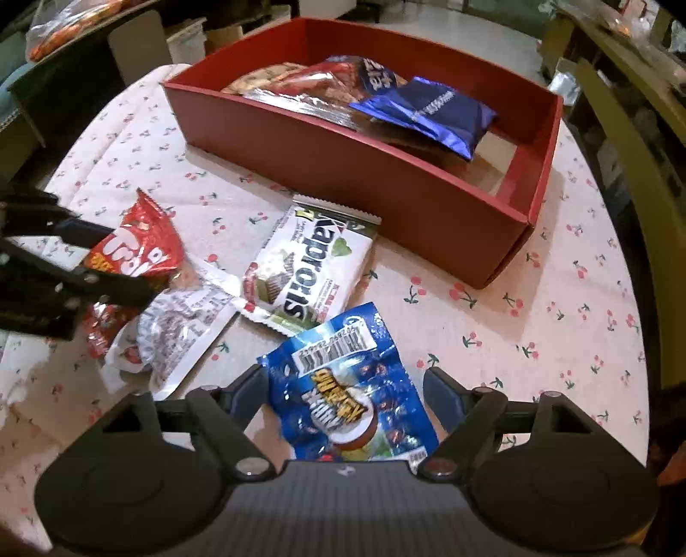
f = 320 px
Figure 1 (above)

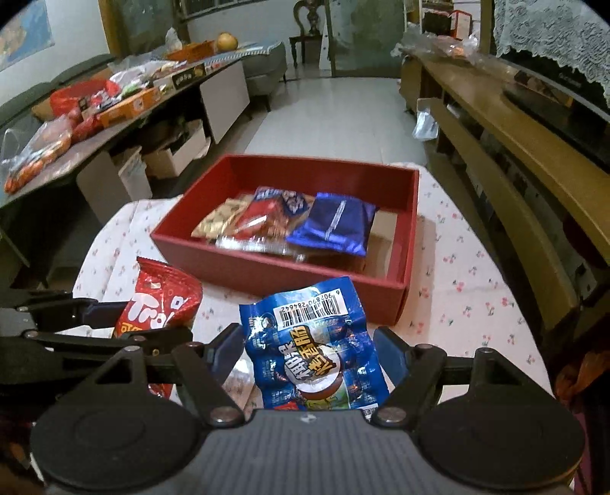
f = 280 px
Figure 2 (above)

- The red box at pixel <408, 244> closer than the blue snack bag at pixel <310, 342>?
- No.
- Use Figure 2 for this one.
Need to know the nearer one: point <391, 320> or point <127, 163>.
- Point <391, 320>.
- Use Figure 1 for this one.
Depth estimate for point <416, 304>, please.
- About 18.2 cm.
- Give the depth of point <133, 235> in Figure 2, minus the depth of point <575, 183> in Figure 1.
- 17.0 cm.
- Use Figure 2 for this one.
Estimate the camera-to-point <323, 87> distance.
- About 190.5 cm.
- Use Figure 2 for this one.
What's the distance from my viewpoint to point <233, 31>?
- About 265.8 cm.
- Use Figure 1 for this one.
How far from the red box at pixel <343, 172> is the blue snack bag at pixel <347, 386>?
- About 11.5 cm.
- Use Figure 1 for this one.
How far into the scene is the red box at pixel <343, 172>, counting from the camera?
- About 17.1 cm.
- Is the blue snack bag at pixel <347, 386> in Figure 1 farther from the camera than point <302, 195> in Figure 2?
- No.
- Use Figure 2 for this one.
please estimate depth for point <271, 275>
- About 26.9 cm.
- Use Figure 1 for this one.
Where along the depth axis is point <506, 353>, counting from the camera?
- About 16.9 cm.
